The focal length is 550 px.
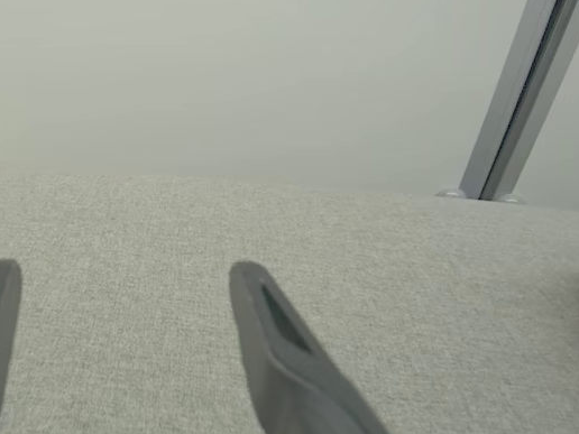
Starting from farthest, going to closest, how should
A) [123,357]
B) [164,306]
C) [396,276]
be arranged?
[396,276] > [164,306] > [123,357]

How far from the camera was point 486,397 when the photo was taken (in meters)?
0.248

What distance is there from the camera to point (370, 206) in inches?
16.22

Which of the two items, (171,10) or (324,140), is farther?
(324,140)

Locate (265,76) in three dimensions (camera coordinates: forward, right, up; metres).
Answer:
(0.675, -0.030, 0.165)

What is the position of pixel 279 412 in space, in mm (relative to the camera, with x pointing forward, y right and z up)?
(80, -1, -28)

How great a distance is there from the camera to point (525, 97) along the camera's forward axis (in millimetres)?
724

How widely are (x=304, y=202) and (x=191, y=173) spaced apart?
0.359 metres

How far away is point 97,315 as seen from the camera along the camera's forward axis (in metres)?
0.248

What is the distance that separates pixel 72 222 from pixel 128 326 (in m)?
0.110

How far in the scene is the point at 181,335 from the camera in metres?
0.247

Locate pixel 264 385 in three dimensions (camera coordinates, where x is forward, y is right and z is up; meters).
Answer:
(0.084, -0.004, -0.025)

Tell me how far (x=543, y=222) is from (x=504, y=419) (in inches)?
8.37

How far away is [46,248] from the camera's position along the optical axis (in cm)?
29.4

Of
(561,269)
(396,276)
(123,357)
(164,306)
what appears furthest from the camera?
(561,269)

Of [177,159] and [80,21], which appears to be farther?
[177,159]

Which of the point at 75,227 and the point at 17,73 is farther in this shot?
the point at 17,73

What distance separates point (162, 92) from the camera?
0.674 m

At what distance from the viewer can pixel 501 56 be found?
0.688 meters

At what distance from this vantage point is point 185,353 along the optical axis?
0.237m

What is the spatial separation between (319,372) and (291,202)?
321 millimetres

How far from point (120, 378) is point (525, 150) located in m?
0.644

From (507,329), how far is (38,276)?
0.231 meters
